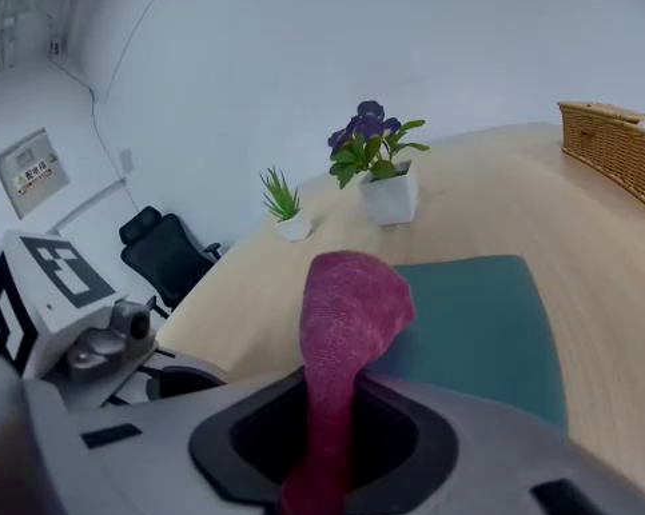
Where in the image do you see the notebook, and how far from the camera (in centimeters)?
(485, 322), 10.9 centimeters

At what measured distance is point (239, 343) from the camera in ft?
0.710

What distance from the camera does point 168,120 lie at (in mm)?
937

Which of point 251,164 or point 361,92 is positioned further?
point 251,164

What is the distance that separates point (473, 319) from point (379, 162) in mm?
183

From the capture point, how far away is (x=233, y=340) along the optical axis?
224 millimetres

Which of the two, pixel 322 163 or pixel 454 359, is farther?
pixel 322 163

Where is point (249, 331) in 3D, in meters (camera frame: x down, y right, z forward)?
(0.089, -0.089, 0.226)

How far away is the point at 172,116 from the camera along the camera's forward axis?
0.913m

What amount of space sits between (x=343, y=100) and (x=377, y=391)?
2.998 feet

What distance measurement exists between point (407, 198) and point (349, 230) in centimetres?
11.0

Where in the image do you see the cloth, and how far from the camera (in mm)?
[345, 322], 96 mm

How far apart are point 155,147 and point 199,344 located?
1.592 meters

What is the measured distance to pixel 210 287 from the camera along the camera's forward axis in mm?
385

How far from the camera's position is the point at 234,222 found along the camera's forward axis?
4.249ft

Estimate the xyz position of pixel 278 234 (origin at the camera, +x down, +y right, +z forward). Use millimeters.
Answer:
(-53, -100, 448)

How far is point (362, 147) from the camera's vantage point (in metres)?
0.209

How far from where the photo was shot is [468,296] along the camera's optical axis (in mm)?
129

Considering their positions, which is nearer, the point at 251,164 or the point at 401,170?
the point at 401,170
